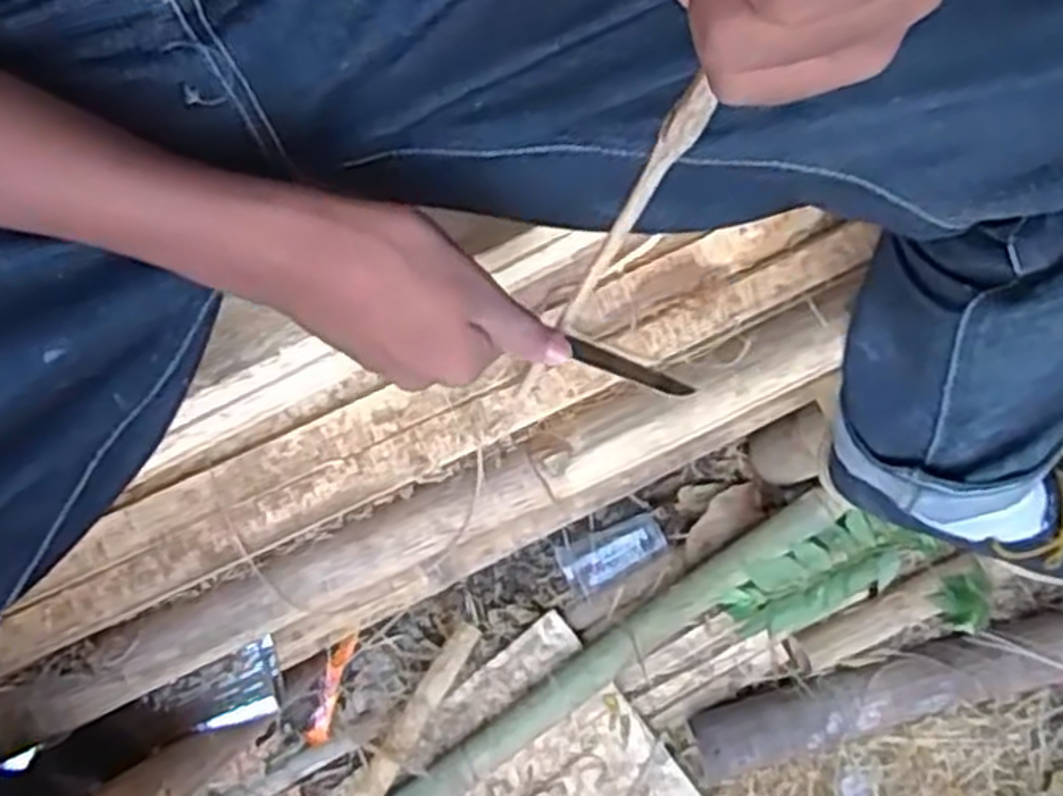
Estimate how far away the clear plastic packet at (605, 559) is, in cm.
127.1
